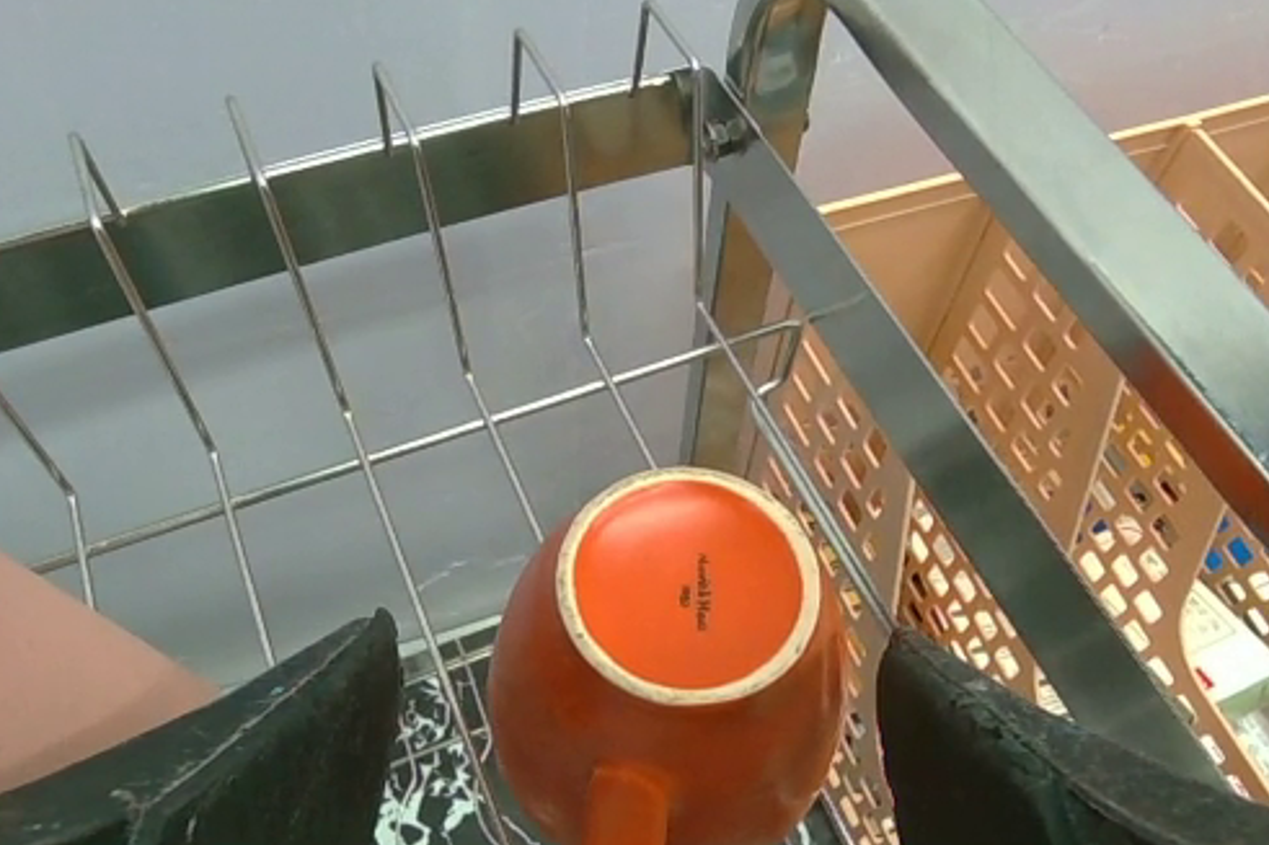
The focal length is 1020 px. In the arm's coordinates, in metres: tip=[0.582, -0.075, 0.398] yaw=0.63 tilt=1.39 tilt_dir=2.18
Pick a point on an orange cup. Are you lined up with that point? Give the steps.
Orange cup: pixel (678, 670)
Going straight down, the gripper lands at: (632, 647)
Offset right in the picture ≈ 0.006 m
Offset up in the picture ≈ -0.006 m
Picture right, in the arm's axes = (cos(yaw), sin(yaw)) = (cos(0.63), sin(0.63)) = (0.808, 0.589)
Picture up, in the arm's axes = (-sin(yaw), cos(yaw)) = (-0.589, 0.808)
Move = offset right * picture right + offset up * picture up = 0.006 * (0.808, 0.589) + (-0.006) * (-0.589, 0.808) = (0.008, -0.001) m
Target = tip + move = (0.582, -0.075) + (0.008, -0.001) = (0.590, -0.076) m
Distance to move = sqrt(0.008^2 + (-0.001)^2) = 0.008 m
Lined up (within 0.02 m)? 0.008 < 0.02, so yes
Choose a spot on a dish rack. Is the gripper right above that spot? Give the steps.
Dish rack: pixel (1079, 280)
Going straight down, the gripper lands at: (632, 647)
Offset right in the picture ≈ 0.072 m
Offset up in the picture ≈ 0.059 m
Picture right, in the arm's axes = (cos(yaw), sin(yaw)) = (cos(0.63), sin(0.63)) = (0.808, 0.589)
Picture up, in the arm's axes = (-sin(yaw), cos(yaw)) = (-0.589, 0.808)
Move = offset right * picture right + offset up * picture up = 0.072 * (0.808, 0.589) + 0.059 * (-0.589, 0.808) = (0.023, 0.090) m
Target = tip + move = (0.582, -0.075) + (0.023, 0.090) = (0.605, 0.015) m
Distance to move = sqrt(0.023^2 + 0.090^2) = 0.093 m
Lined up (within 0.02 m)? 0.093 >= 0.02, so no
